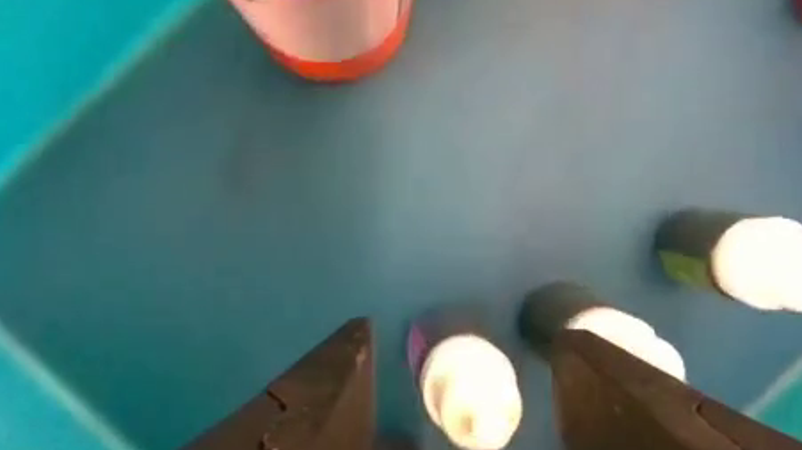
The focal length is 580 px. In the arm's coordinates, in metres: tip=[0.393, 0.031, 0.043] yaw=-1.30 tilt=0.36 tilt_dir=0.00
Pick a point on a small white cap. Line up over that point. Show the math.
Small white cap: pixel (786, 267)
Spot straight below the gripper: (470, 346)
Offset right in the image ≈ 0.055 m
Offset up in the image ≈ 0.015 m
Image right, in the arm's axes = (cos(yaw), sin(yaw)) = (cos(-1.30), sin(-1.30)) = (0.267, -0.964)
Image up, in the arm's axes = (-sin(yaw), cos(yaw)) = (0.964, 0.267)
Move = offset right × image right + offset up × image up = 0.055 × (0.267, -0.964) + 0.015 × (0.964, 0.267) = (0.029, -0.049) m
Target = tip + move = (0.393, 0.031) + (0.029, -0.049) = (0.422, -0.018) m
Length of the move = √(0.029² + (-0.049)²) = 0.057 m
Lined up before the move (within 0.02 m)? 0.057 ≥ 0.02, so no
